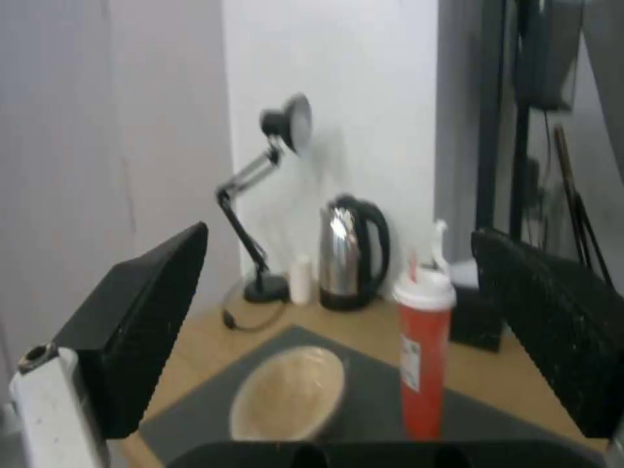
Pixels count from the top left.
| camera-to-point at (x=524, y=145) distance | 1.18 m |
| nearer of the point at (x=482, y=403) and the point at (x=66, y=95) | the point at (x=482, y=403) |
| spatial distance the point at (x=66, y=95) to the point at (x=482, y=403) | 1.28 m |
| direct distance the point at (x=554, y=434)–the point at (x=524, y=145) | 0.95 m |
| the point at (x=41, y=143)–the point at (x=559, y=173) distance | 3.09 m |
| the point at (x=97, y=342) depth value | 0.07 m |
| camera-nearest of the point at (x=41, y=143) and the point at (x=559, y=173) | the point at (x=41, y=143) |
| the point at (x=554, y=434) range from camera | 0.48 m |
